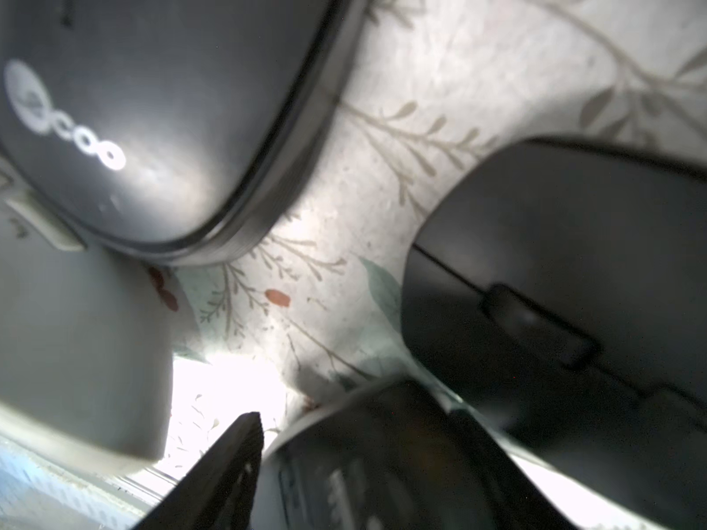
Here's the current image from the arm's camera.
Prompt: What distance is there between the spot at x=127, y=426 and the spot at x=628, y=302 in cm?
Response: About 10 cm, straight-line.

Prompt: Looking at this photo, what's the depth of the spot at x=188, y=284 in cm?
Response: Estimated at 10 cm.

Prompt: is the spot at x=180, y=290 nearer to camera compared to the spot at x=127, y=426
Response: No

